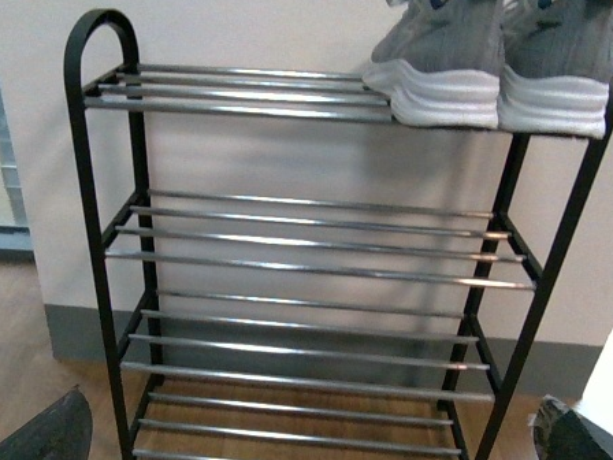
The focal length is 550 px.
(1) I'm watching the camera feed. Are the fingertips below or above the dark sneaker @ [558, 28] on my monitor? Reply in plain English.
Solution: In the picture, the fingertips are below the dark sneaker @ [558, 28].
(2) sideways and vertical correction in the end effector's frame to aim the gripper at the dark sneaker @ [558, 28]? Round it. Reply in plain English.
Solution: The alignment correction needed for the dark sneaker @ [558, 28] in the gripper's frame is 22cm right and 4cm up.
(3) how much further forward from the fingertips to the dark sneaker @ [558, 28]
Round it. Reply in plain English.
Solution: The along-axis distance from the fingertips to the dark sneaker @ [558, 28] works out to 37cm.
